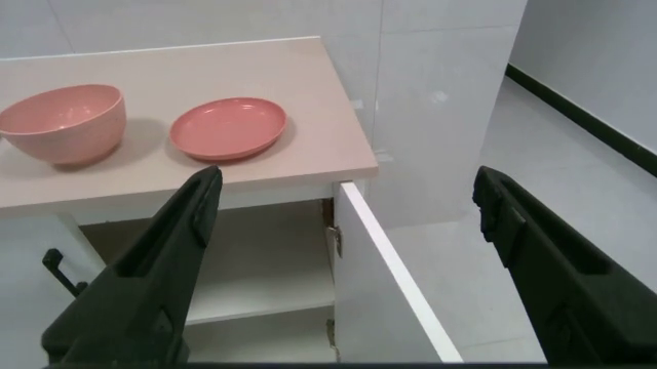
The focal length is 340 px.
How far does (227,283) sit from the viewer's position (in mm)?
728

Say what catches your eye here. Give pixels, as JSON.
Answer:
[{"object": "bowl", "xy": [62, 122]}]

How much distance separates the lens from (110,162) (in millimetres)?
467

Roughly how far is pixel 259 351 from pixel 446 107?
0.933 meters

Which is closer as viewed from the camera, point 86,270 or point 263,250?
point 86,270

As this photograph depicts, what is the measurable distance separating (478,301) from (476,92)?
681 millimetres

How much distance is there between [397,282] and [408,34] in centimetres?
80.8

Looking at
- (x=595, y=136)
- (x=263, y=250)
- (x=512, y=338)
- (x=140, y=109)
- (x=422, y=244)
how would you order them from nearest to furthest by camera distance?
1. (x=140, y=109)
2. (x=263, y=250)
3. (x=512, y=338)
4. (x=422, y=244)
5. (x=595, y=136)

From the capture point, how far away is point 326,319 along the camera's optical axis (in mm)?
929

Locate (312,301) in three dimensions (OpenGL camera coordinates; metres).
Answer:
(-0.024, -0.238, -0.691)

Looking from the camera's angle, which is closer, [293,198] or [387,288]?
[387,288]

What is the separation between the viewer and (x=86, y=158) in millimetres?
446

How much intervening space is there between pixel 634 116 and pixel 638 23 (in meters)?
0.380

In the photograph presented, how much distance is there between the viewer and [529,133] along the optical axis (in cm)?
169.9

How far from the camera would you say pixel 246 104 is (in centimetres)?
55.5

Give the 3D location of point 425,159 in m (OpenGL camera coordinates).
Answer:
(0.378, 0.103, -1.243)

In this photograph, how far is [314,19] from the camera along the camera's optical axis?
872 mm

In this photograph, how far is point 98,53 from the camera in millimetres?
850
